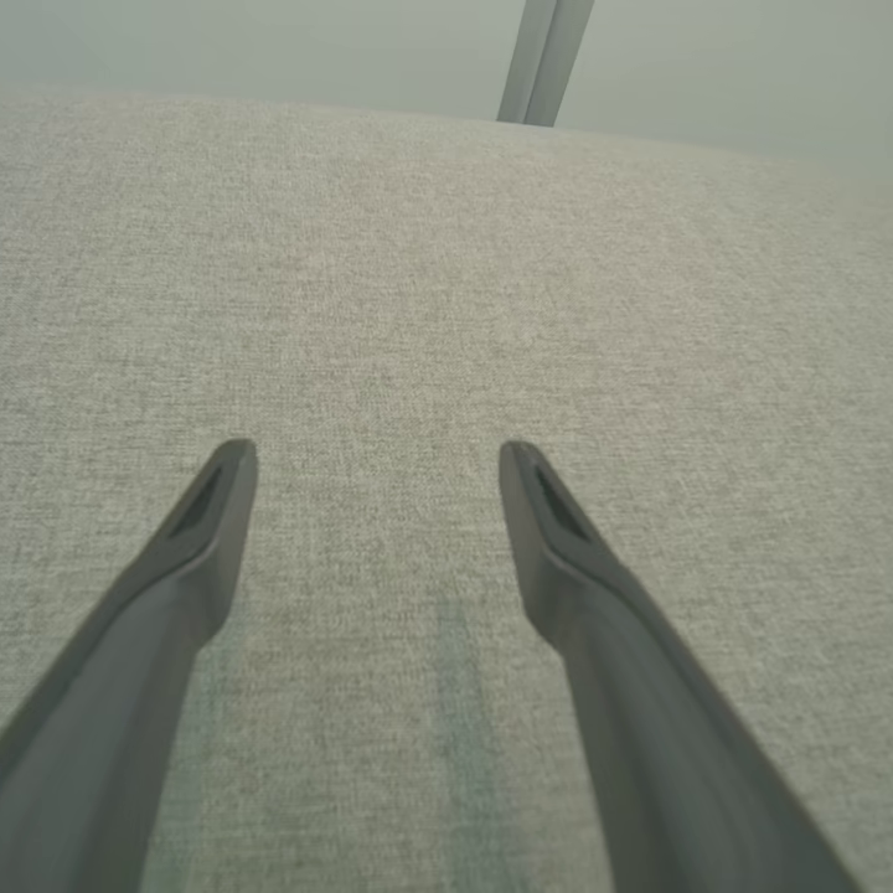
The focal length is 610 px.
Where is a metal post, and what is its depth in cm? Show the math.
Position in the image: (546, 56)
Opposite edges: (513, 52), (573, 67)
Span in the image = sqrt((573 - 513)^2 + (67 - 52)^2) = 62 px
Actual span ≈ 6.6 cm
Distance from the camera = focal length * actual span / span in the image = 610 * 6.6 / 62 = 64.9 cm
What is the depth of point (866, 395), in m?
0.20
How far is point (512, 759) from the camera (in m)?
0.11
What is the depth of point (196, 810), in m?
0.10
